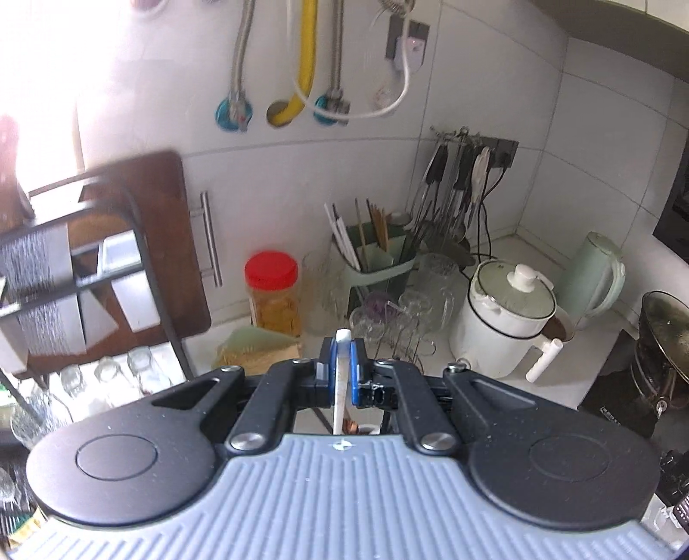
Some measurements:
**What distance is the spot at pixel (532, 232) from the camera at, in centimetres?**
106.5 centimetres or so.

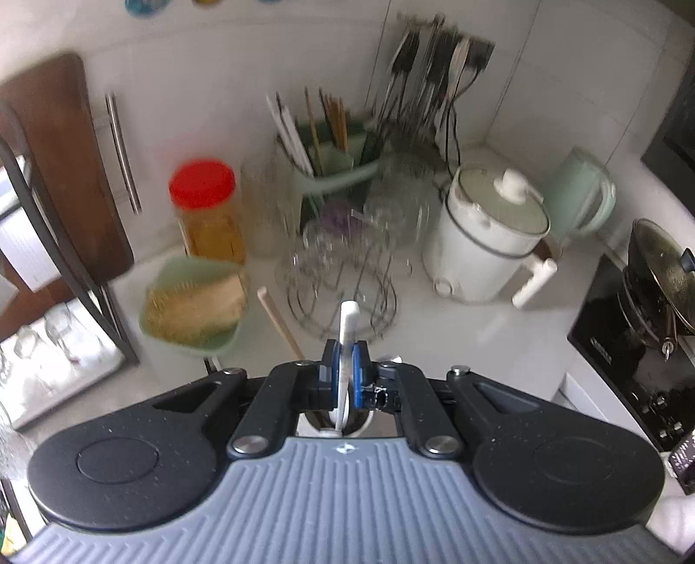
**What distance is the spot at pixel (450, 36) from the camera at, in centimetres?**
40.5 centimetres or so.

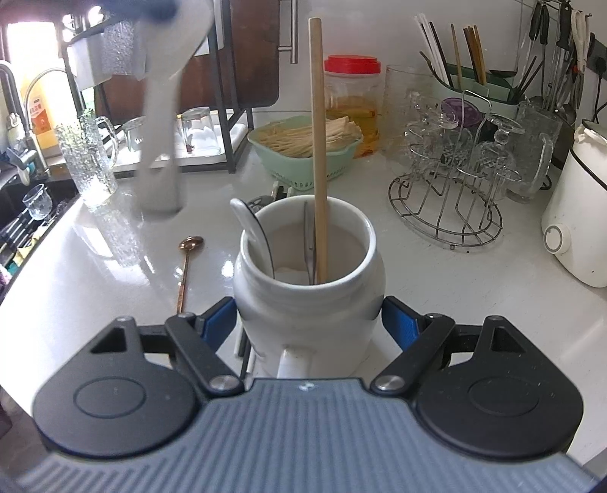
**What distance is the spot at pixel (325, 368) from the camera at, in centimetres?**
12.8 centimetres or so.

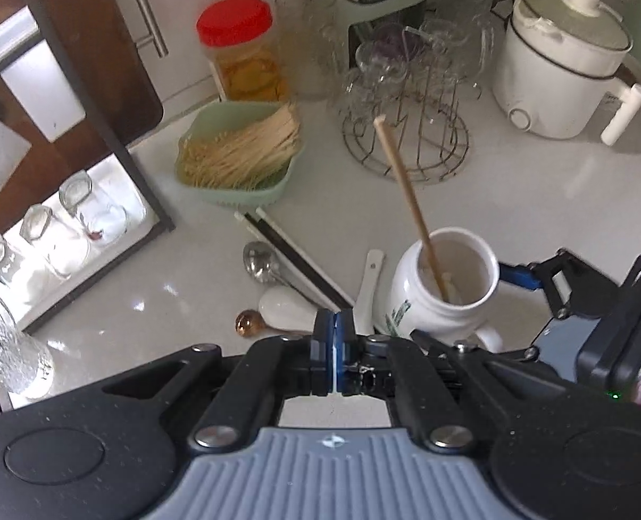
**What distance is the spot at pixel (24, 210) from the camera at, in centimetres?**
38.1 centimetres or so.

